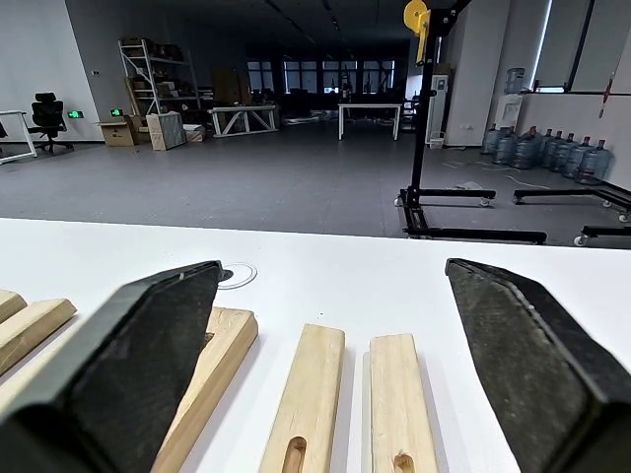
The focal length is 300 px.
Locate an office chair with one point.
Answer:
(43, 111)

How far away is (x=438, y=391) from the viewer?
0.224 meters

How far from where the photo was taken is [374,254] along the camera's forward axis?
1.342ft

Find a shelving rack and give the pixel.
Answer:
(144, 64)

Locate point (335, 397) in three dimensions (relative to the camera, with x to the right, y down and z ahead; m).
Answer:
(0.007, 0.096, 0.196)

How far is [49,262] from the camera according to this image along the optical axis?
1.331 ft

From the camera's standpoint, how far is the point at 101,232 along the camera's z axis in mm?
491

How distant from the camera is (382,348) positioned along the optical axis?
0.764 ft

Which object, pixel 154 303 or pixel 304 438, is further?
pixel 304 438

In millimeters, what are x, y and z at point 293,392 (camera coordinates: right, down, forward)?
(-21, 93, 198)

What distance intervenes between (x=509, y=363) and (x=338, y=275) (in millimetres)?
301

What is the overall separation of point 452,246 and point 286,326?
270mm

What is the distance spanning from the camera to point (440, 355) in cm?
25.3

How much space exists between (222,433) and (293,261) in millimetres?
227

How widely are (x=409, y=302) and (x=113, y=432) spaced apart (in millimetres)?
295

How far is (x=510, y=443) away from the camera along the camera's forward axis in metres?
0.063

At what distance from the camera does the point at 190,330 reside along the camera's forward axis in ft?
0.251

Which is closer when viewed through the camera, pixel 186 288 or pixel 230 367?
pixel 186 288

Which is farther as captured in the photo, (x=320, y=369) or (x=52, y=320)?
(x=52, y=320)
